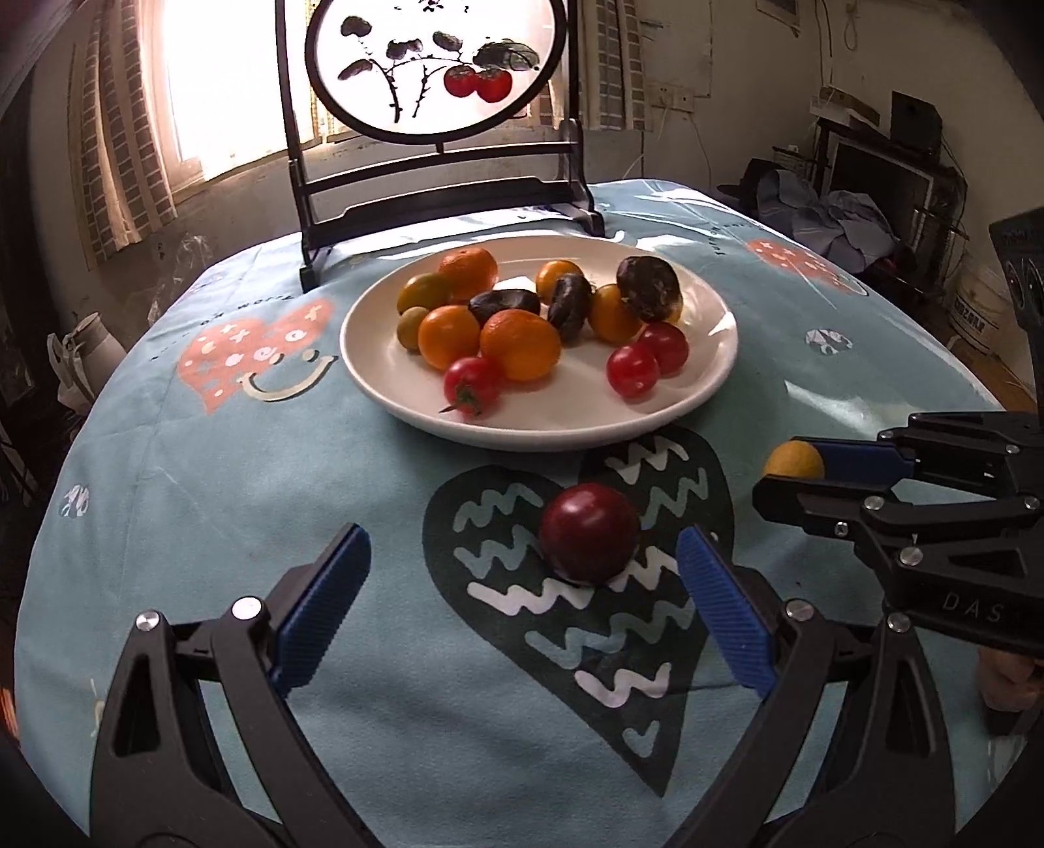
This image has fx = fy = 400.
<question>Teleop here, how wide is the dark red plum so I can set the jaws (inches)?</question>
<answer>Probably around 1.5 inches.</answer>
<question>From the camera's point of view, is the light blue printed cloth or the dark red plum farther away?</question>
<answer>The light blue printed cloth.</answer>
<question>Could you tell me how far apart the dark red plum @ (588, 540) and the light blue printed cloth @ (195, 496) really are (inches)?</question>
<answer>Best guess: 8.5 inches.</answer>
